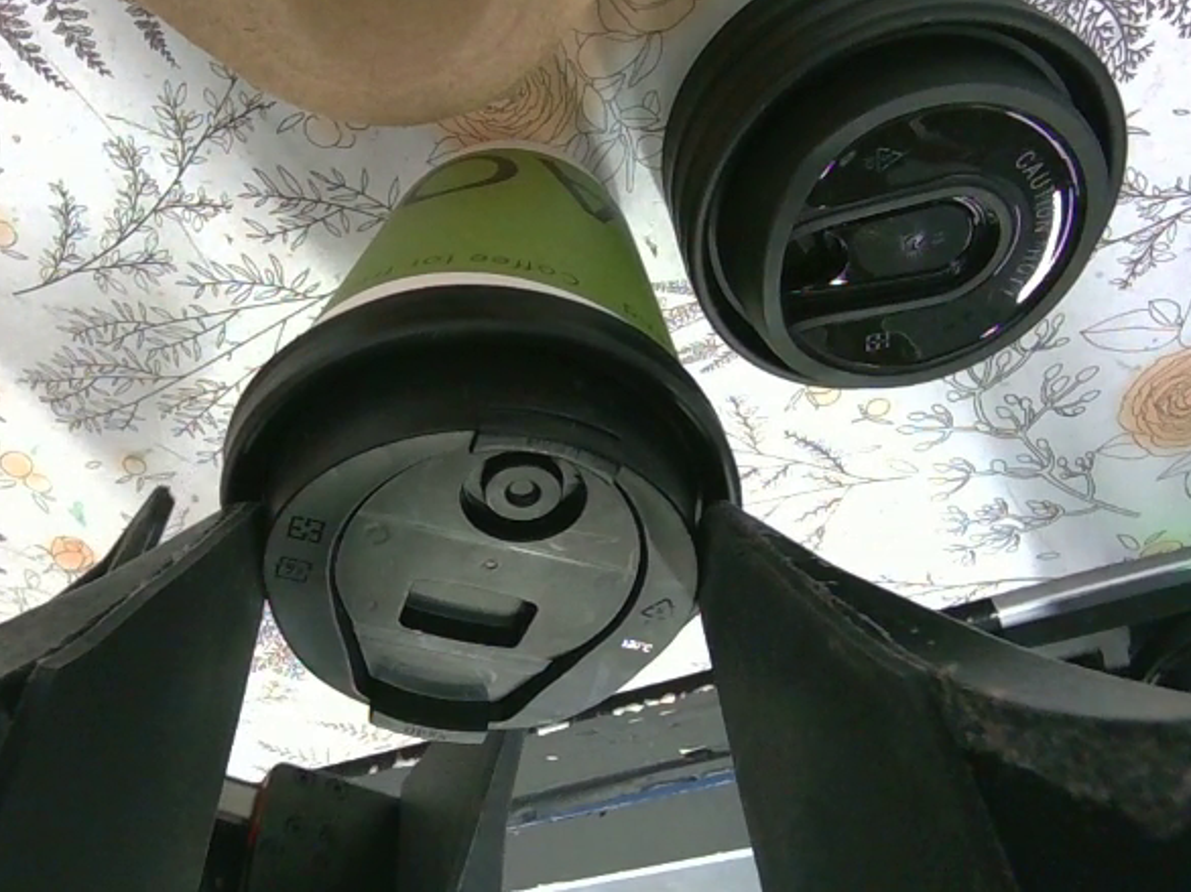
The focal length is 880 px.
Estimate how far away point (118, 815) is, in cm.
9.0
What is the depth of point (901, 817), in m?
0.07
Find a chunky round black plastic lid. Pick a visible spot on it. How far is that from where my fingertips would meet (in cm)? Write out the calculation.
Where the fingertips would meet: pixel (479, 522), depth ≈ 14.9 cm
Chunky round black plastic lid: pixel (897, 135), depth ≈ 16.4 cm
Ahead = object depth - fingertip depth = 16.4 - 14.9 = 1.5 cm
Right of the fingertips ≈ 7.8 cm
Down from the fingertips ≈ -7.1 cm
Straight-line distance = √(ahead² + right² + down²) = √(1.5² + 7.8² + (-7.1)²) = 10.7 cm
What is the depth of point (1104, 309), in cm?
24.1
